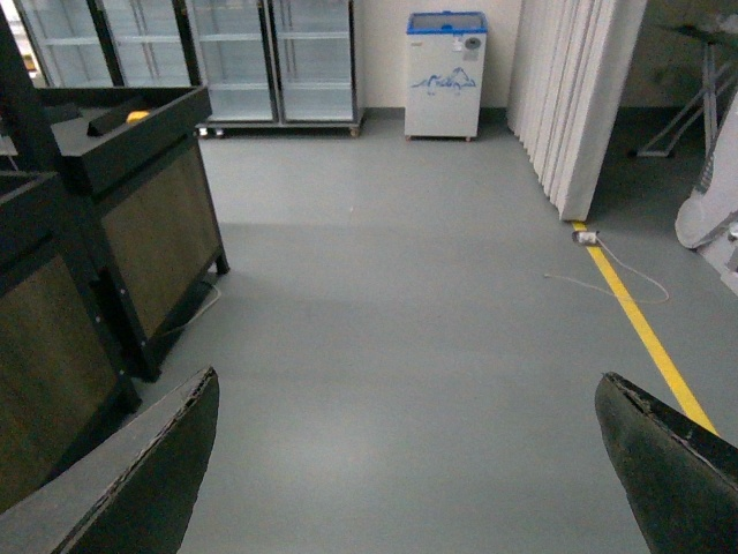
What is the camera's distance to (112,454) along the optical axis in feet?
0.23

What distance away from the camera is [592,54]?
6.167ft

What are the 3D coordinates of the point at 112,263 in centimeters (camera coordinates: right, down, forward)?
(-62.7, -4.6, 111.2)

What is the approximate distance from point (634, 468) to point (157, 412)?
0.293 ft

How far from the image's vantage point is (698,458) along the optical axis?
7.3 cm

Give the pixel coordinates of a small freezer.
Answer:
[446,69]

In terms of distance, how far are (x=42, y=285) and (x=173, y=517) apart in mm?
1041

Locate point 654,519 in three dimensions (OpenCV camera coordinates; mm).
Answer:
(52, 43, 82)

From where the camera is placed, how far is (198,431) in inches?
3.47

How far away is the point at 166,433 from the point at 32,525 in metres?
0.02

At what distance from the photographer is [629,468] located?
0.09 m

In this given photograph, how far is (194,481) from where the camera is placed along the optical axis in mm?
88

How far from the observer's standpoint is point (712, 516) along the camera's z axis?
0.07 meters

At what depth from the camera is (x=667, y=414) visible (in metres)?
0.08
